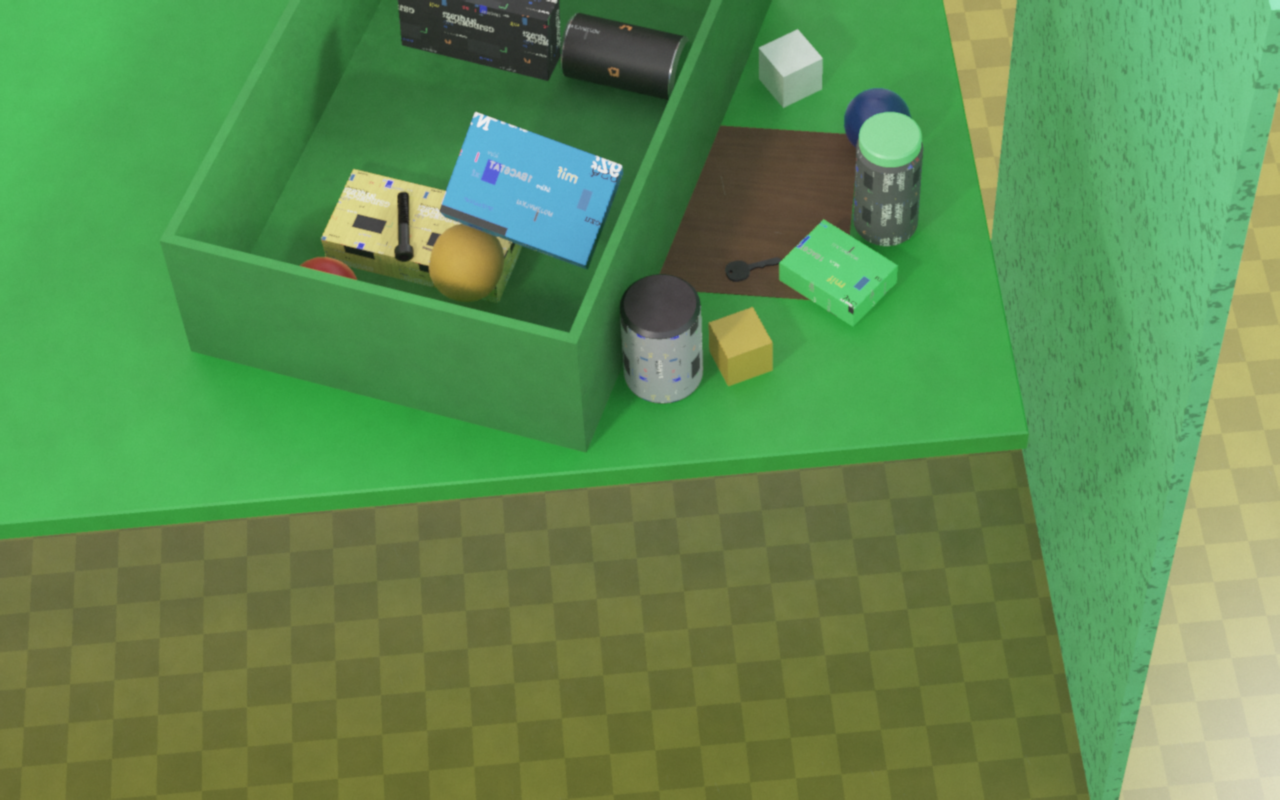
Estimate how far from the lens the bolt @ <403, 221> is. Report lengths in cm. 269
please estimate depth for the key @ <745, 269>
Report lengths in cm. 270
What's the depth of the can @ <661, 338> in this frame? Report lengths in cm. 253
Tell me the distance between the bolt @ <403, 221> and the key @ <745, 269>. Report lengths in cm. 33
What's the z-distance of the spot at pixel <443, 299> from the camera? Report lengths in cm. 270
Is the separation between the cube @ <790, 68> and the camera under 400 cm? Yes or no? yes
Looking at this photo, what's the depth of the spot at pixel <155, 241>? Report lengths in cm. 276
